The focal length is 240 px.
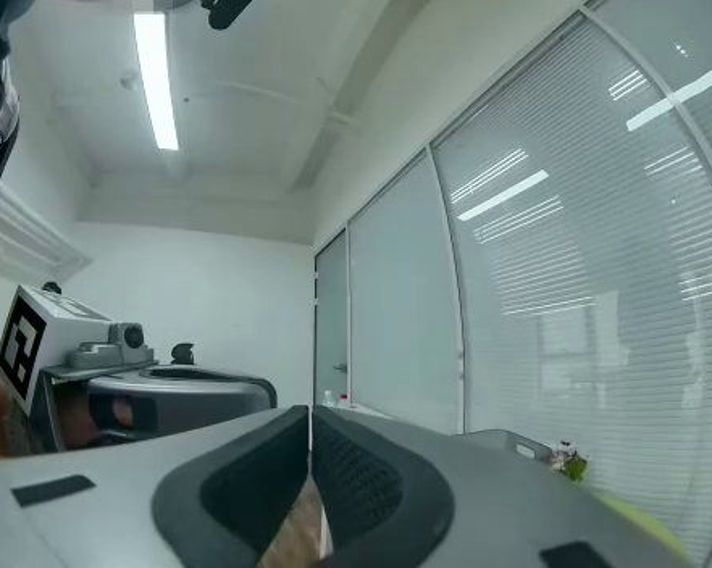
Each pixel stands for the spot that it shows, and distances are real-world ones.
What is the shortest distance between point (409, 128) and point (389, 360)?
1.58 metres

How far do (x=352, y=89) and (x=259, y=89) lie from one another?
3.224 ft

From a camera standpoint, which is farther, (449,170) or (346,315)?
(346,315)

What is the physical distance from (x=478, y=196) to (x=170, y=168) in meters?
3.06

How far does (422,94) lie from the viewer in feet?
4.68

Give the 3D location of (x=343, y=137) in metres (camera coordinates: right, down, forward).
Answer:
(-0.099, -1.646, 2.516)

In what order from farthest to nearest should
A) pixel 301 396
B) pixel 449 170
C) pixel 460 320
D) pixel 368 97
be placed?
1. pixel 301 396
2. pixel 368 97
3. pixel 449 170
4. pixel 460 320

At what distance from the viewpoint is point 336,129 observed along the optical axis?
2.33 meters

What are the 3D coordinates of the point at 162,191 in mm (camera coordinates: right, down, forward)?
(-2429, -1221, 2389)

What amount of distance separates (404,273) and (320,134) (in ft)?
6.77

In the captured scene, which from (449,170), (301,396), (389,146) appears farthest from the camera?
(301,396)

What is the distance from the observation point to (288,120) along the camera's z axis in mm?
2271

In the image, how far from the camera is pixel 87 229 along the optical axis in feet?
6.11

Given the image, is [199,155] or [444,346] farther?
[199,155]

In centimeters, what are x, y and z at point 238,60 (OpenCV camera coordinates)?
(-93.5, -198.6, 151.4)

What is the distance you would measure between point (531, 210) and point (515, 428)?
84.9 centimetres

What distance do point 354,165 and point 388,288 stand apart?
1.33m

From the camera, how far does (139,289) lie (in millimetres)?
2078

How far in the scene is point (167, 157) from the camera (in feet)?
6.53

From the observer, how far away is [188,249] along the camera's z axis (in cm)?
242.3

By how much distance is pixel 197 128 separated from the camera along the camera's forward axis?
6.691 ft

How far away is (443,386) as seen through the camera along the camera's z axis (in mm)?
1171

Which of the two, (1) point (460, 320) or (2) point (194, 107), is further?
(2) point (194, 107)
